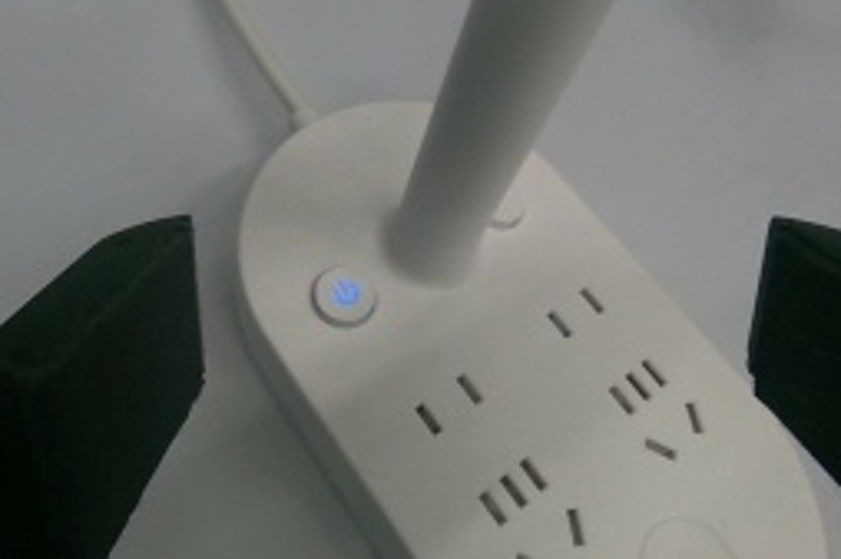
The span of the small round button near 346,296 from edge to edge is 0.015 m.
